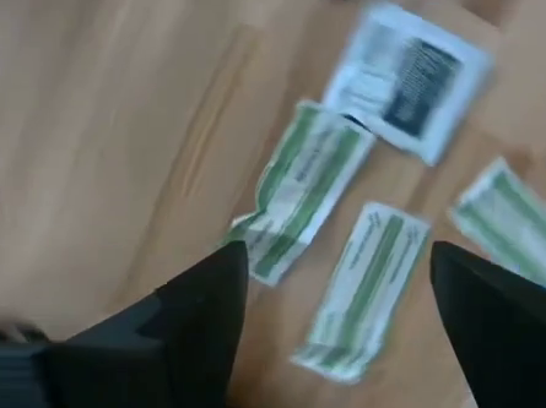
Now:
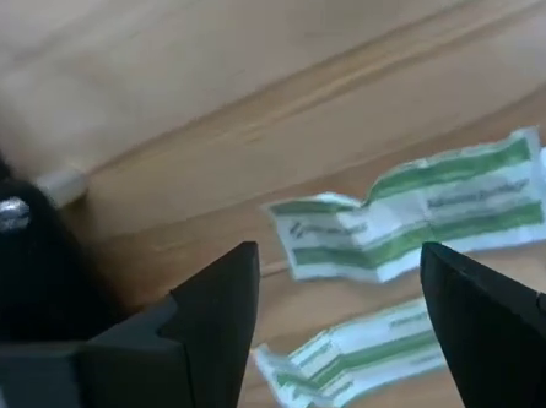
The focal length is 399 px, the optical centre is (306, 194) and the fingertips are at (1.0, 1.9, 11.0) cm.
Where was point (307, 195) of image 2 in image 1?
[227, 229]
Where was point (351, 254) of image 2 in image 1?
[279, 243]
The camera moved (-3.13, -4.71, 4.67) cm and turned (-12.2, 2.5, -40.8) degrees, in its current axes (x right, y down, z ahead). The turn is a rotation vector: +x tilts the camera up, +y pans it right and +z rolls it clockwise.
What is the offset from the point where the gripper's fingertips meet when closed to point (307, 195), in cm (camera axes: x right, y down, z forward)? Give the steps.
In image 1: (227, 229)
Lens distortion: small
With the camera's turn undone = (227, 229) rotated by (12.2, -2.5, 40.8) degrees = (234, 82)
Disparity in y = 82 − 195 = -113 px
Pixels from centre = 82 − 194 = -112 px
Depth = (focal length × move down − pixels from centre × move ahead) ÷ disparity = (399 × (-4.71) − (-112) × 4.67) ÷ (-113) = (-1879.29 − (-523.04)) ÷ (-113) = -1356.25 ÷ (-113) = 12.0 cm
Right of the camera = (x − centre x) × depth ÷ focal length = (307 − 306) × 12.0 ÷ 399 = 0.0 cm
Down from the camera = (y − centre y) × depth ÷ focal length = (195 − 194) × 12.0 ÷ 399 = 0.0 cm
From the fingertips = (right, down, depth) − fingertips = (0.0, 0.0, 12.0) − (1.0, 1.9, 11.0) = (-1.0, -1.9, 1.0) cm
If I closed now, would that point be between the fingertips? no
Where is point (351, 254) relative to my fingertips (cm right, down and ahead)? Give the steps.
In image 1: (279, 243)
Lens distortion: small
With the camera's turn undone = (279, 243) rotated by (12.2, -2.5, 40.8) degrees = (266, 129)
Disparity in y = 129 − 254 = -125 px
Pixels from centre = 129 − 194 = -65 px
Depth = (focal length × move down − pixels from centre × move ahead) ÷ disparity = (399 × (-4.71) − (-65) × 4.67) ÷ (-125) = (-1879.29 − (-303.55)) ÷ (-125) = -1575.74 ÷ (-125) = 12.6 cm
Right of the camera = (x − centre x) × depth ÷ focal length = (351 − 306) × 12.6 ÷ 399 = 1.4 cm
Down from the camera = (y − centre y) × depth ÷ focal length = (254 − 194) × 12.6 ÷ 399 = 1.9 cm
From the fingertips = (right, down, depth) − fingertips = (1.4, 1.9, 12.6) − (1.0, 1.9, 11.0) = (0.4, 0.0, 1.6) cm
If I closed now, would that point be between the fingertips? no
